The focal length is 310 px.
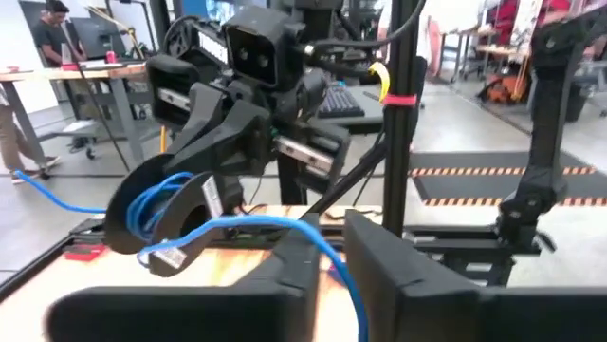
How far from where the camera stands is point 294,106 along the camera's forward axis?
0.266 metres

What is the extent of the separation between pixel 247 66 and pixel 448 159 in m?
2.785

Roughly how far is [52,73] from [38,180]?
1.031 m

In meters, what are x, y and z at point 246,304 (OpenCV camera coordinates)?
(-0.007, 0.014, 0.034)

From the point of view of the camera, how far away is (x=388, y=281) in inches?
2.58

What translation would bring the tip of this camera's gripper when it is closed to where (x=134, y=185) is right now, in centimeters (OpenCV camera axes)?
(-11.6, -1.2, 7.8)

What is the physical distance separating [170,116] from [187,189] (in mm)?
123

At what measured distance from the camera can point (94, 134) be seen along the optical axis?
2884 millimetres

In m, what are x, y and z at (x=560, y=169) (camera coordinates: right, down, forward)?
(0.443, -0.007, 0.529)

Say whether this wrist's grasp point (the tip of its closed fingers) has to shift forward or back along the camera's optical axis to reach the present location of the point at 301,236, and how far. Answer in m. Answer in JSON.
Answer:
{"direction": "back", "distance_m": 0.026}

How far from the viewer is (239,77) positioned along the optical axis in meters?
0.262

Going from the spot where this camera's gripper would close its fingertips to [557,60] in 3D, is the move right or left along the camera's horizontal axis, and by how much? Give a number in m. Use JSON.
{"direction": "right", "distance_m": 0.358}

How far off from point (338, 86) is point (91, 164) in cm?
292.5

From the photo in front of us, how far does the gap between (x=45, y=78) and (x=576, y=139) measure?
477.4cm

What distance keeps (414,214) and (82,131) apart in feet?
9.872

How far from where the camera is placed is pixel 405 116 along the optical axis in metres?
0.500

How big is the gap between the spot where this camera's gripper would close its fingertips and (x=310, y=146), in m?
0.152

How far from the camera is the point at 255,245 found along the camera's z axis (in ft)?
2.121

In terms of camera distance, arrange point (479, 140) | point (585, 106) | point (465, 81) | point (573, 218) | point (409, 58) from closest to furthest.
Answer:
point (409, 58)
point (573, 218)
point (479, 140)
point (585, 106)
point (465, 81)

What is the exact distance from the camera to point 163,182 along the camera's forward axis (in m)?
0.194

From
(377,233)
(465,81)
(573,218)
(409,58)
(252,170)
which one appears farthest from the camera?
(465,81)

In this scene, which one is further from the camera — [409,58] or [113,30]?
[113,30]

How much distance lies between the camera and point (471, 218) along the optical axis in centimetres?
187.0

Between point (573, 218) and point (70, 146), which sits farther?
point (70, 146)

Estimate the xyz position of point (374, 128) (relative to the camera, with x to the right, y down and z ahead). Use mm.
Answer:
(210, -139, 946)

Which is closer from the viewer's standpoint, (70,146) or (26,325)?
(26,325)

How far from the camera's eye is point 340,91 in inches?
47.32
